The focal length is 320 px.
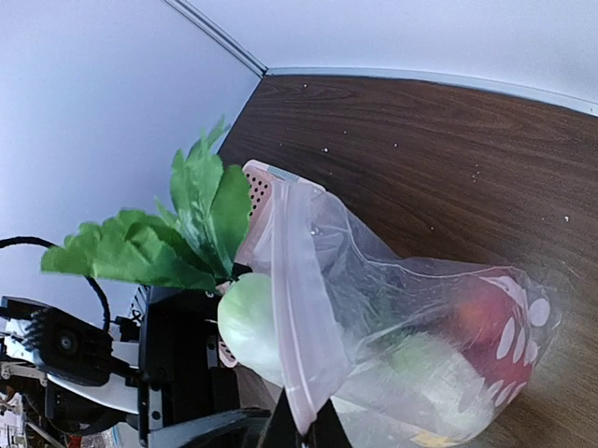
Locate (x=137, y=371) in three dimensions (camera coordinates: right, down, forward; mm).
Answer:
(-105, 95, 167)

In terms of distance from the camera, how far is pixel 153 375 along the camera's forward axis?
0.537 ft

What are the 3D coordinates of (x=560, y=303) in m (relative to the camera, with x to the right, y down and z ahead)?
(0.288, 0.092, 0.267)

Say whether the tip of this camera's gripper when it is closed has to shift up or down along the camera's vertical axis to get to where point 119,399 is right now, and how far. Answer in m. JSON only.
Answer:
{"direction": "down", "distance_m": 0.057}

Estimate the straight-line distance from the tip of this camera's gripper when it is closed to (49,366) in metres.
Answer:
0.14

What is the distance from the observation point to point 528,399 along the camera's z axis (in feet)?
0.82

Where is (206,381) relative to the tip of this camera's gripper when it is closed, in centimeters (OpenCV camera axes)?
(-6.7, 5.4, 9.9)

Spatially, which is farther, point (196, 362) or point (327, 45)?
point (327, 45)

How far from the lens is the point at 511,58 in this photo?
0.34 m

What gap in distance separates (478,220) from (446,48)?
10.85 inches

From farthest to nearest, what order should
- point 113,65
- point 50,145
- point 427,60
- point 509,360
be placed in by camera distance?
point 113,65 → point 50,145 → point 427,60 → point 509,360

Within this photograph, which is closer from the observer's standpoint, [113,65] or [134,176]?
[113,65]

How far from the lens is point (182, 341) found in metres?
0.20

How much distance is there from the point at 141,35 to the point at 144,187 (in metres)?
0.40

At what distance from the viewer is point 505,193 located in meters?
0.35

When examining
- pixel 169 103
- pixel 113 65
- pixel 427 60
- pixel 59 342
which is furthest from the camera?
pixel 169 103

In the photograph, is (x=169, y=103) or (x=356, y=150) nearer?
(x=356, y=150)

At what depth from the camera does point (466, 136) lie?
0.41m

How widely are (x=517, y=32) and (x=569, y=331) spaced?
1.218ft

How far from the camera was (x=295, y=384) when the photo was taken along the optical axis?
0.249ft

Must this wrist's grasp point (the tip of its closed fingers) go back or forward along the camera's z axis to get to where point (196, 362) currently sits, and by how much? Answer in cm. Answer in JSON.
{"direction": "forward", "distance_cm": 10.2}

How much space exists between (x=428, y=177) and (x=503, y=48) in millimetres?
225

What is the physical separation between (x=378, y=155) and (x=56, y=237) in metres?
0.77

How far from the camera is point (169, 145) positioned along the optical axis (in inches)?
30.55

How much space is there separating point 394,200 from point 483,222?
0.444 ft

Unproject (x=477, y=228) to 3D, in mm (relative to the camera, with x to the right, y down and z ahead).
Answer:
(220, 8, 359)

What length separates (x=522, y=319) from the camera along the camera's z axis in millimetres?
279
